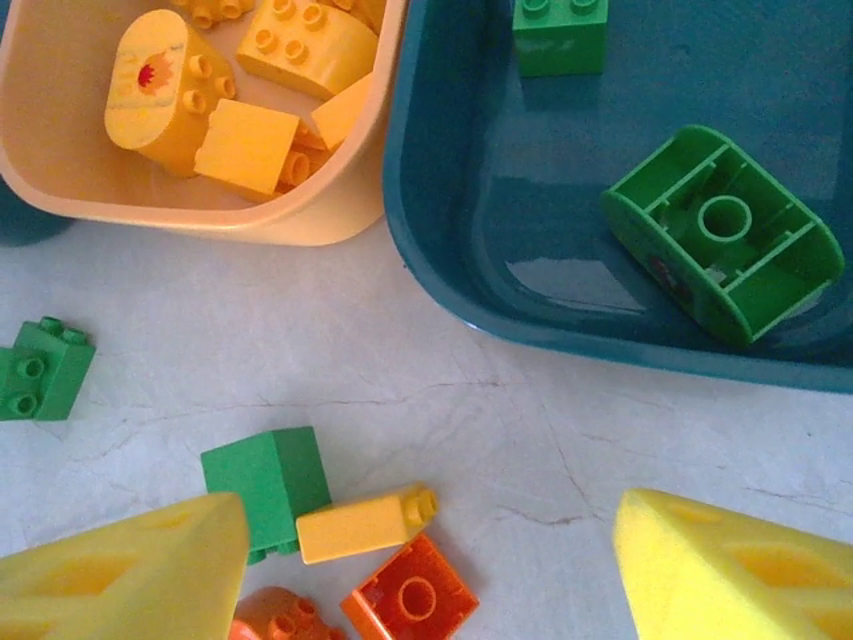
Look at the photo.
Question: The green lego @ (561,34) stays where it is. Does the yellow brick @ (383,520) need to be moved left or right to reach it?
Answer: Right

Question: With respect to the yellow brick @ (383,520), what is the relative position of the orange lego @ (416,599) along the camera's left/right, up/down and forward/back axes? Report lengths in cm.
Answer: 1 centimetre to the right, then 3 centimetres down, then 1 centimetre forward

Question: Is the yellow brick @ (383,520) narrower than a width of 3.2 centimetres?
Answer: Yes

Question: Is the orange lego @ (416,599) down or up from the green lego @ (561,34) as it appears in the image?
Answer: Down

